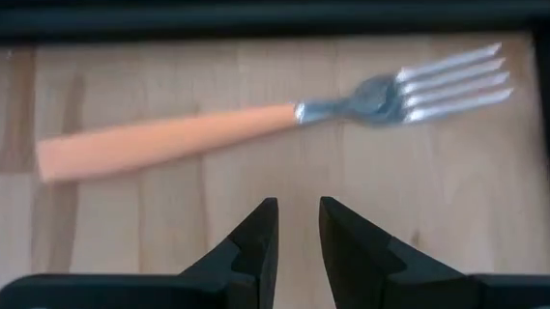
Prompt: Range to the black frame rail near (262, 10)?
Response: Around 0.134m.

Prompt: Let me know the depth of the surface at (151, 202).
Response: Around 0.141m.

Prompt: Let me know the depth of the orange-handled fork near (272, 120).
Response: Around 0.142m.

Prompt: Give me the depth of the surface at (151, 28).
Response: Around 0.135m.

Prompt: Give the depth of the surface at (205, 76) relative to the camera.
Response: Around 0.149m.

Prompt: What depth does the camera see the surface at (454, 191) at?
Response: Around 0.149m.

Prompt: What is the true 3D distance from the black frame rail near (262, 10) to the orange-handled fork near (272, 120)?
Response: Around 0.048m.

